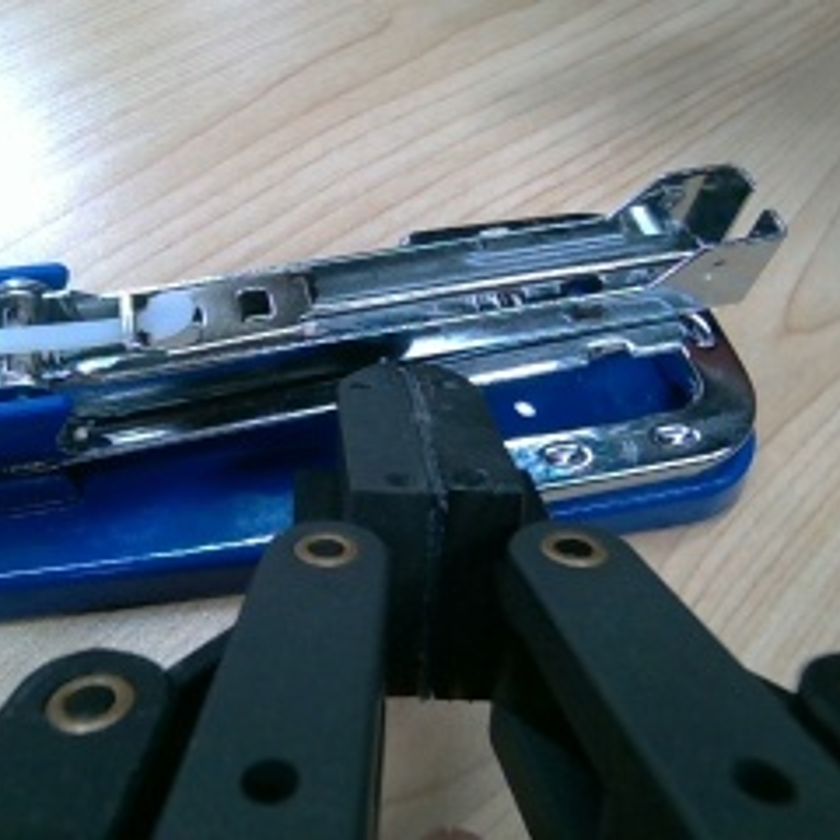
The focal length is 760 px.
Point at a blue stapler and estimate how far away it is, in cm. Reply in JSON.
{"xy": [92, 428], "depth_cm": 9.9}
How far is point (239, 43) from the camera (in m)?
0.193
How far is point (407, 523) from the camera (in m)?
0.075
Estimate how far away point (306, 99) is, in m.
0.180
